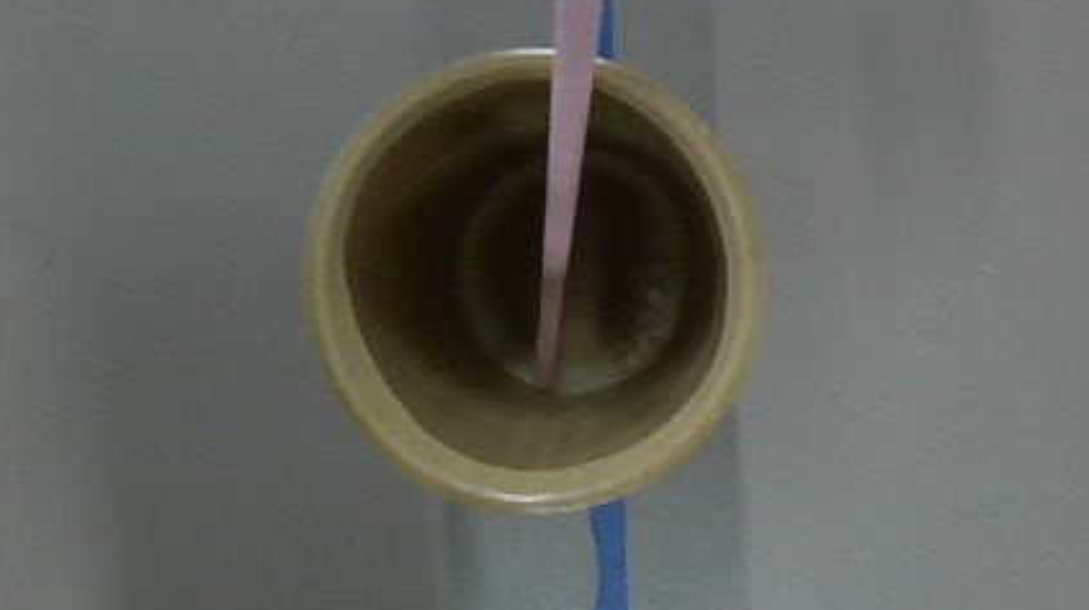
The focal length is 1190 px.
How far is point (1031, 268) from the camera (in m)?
0.345
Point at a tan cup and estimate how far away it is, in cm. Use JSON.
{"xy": [382, 359], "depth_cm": 22.5}
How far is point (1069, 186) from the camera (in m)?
0.344
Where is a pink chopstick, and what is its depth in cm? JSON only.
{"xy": [570, 101], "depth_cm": 20.5}
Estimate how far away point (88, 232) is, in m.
0.333
